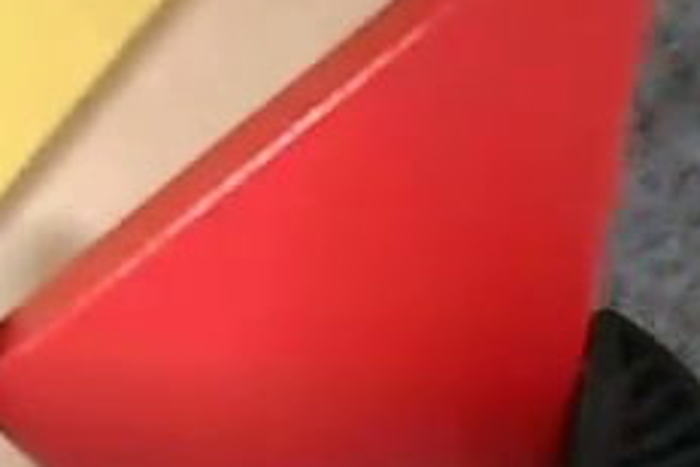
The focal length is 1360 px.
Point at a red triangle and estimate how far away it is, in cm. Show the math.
Position in the image: (298, 377)
Edge pixels: (110, 235), (583, 326)
Span in pixels = √((583 − 110)² + (326 − 235)²) = 482 px
Actual span ≈ 3.9 cm
Depth = focal length × actual span / span in pixels = 1360 × 3.9 / 482 = 11.0 cm
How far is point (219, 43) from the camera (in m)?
0.13
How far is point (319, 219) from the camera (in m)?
0.11
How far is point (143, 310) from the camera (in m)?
0.11
